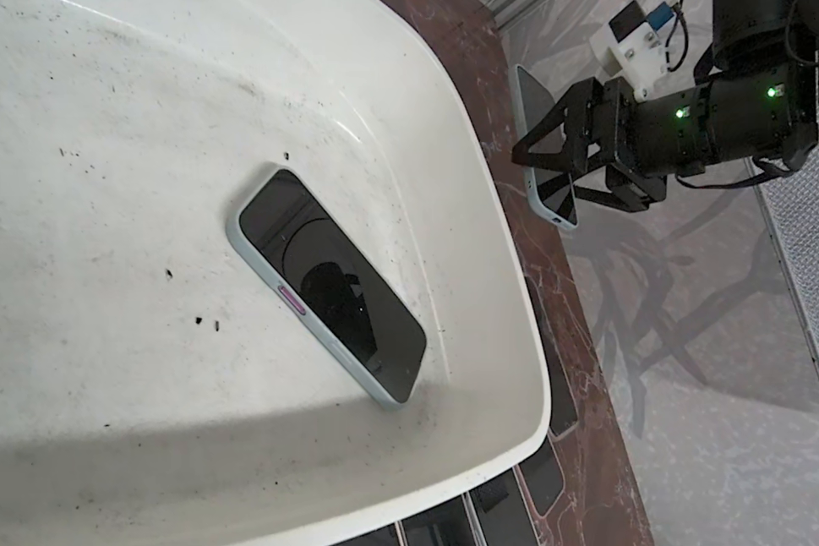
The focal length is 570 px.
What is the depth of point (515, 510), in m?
0.440
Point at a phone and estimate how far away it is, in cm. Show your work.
Pixel: (286, 237)
Edges: (251, 195), (414, 385)
Span in the image = sqrt((414 - 251)^2 + (385 - 195)^2) = 250 px
Real span: about 14.9 cm
Depth = focal length * real span / span in the image = 570 * 14.9 / 250 = 34.0 cm
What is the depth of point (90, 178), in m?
0.258
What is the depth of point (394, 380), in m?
0.358
